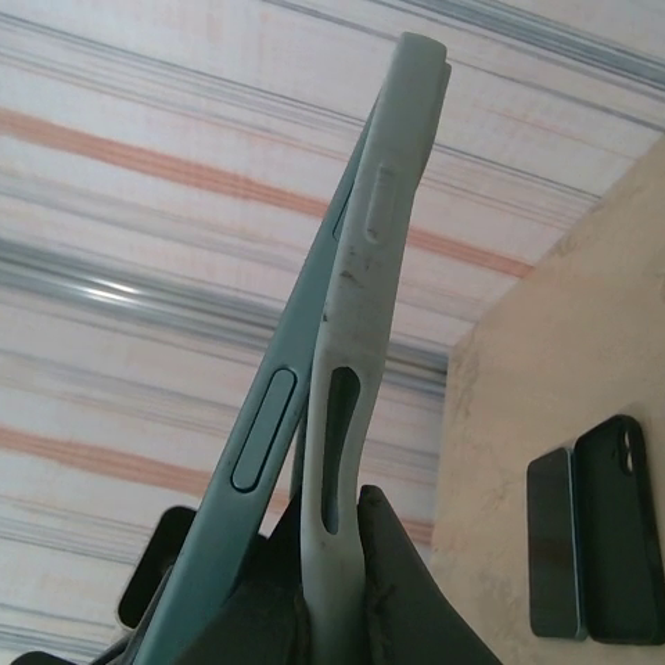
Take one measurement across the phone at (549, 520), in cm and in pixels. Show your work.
Real size ≈ 14.5 cm
Opposite edges: (544, 455), (558, 637)
Size in pixels = sqrt((558 - 544)^2 + (637 - 455)^2) = 183 px
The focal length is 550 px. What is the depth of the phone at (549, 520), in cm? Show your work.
Depth = focal length * real size / size in pixels = 550 * 14.5 / 183 = 43.6 cm
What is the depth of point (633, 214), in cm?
46.9
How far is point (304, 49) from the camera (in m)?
0.451
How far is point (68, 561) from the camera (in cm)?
69.8
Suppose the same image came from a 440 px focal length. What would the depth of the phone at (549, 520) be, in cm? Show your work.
Depth = focal length * real size / size in pixels = 440 * 14.5 / 183 = 34.9 cm
